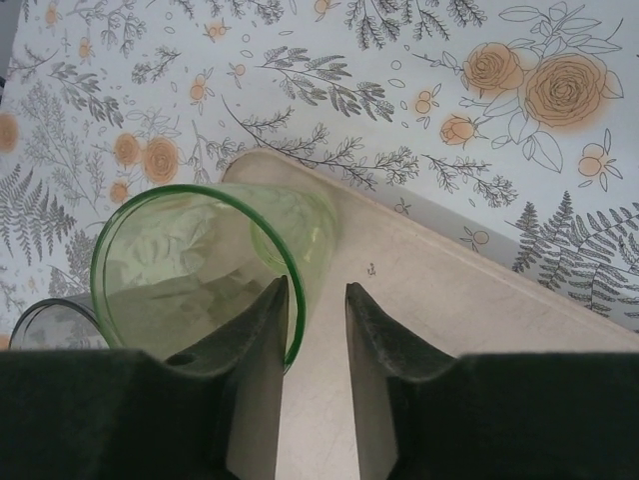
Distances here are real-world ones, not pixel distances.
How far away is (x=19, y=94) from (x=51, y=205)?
0.396 feet

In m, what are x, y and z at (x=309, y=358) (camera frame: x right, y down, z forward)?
(-0.009, 0.086, 0.281)

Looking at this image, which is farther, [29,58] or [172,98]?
[29,58]

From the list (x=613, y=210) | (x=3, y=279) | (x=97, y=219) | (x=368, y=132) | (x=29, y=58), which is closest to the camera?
(x=613, y=210)

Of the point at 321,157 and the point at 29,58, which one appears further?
the point at 29,58

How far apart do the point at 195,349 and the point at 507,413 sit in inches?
2.58

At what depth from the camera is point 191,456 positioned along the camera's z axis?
0.049m

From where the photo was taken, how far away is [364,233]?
0.259 m

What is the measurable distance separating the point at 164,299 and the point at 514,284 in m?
0.185

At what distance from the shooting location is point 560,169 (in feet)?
0.707

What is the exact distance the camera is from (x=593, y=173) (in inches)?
8.26

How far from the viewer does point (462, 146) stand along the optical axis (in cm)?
23.5

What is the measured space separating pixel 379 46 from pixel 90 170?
0.283 metres

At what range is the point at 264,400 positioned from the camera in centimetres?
8.6

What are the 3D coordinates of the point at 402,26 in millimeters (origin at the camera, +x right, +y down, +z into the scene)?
(51, -133, 244)

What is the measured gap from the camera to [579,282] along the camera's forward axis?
0.215m

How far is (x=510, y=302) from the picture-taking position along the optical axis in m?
0.223
